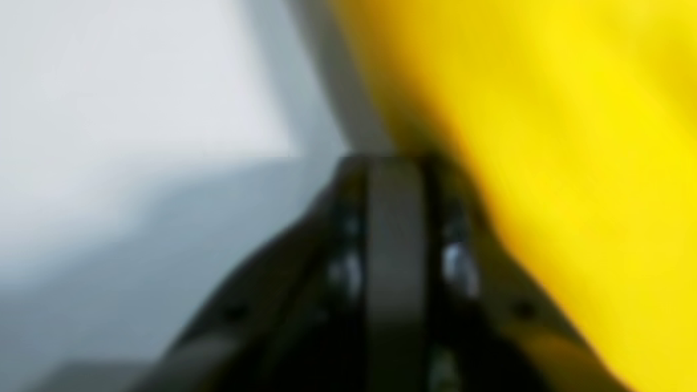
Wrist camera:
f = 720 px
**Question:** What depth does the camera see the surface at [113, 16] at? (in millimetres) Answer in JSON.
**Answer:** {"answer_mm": 119}

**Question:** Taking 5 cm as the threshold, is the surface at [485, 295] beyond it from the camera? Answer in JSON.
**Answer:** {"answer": true}

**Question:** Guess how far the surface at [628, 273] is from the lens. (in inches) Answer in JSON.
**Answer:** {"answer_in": 4.3}

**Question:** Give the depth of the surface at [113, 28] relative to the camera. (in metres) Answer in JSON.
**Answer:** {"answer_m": 0.119}

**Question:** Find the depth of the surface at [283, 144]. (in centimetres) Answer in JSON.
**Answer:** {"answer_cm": 11.8}

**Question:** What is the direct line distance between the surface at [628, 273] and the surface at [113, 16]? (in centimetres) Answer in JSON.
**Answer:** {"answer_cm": 9.1}

